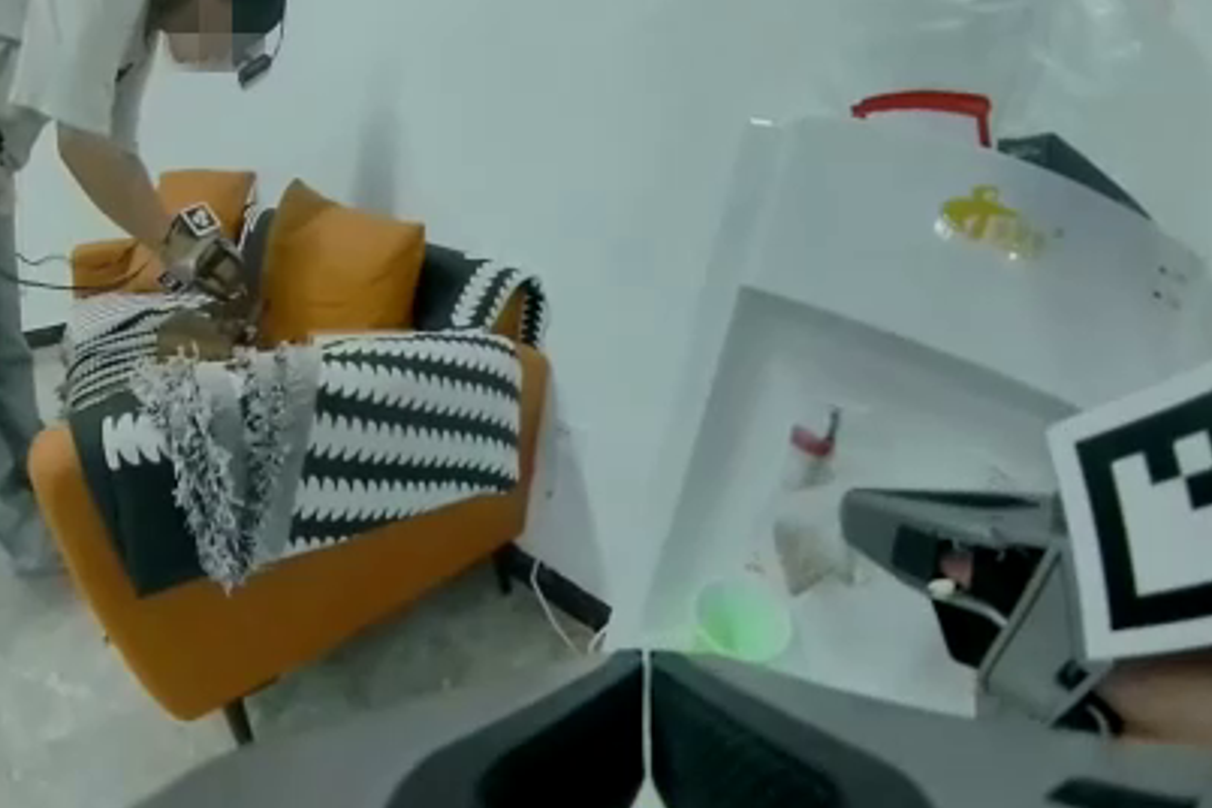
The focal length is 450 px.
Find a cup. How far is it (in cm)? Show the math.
Position in the image: (740, 619)
Opposite edges: (694, 619), (791, 619)
Span in pixels = 791 - 694 = 97 px
Actual span ≈ 7.1 cm
Depth = focal length · actual span / span in pixels = 450 · 7.1 / 97 = 32.9 cm
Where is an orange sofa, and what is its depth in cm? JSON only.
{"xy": [290, 574], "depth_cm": 43.7}
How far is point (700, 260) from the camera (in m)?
0.593
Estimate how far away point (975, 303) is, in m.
0.194
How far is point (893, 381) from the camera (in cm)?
25.4
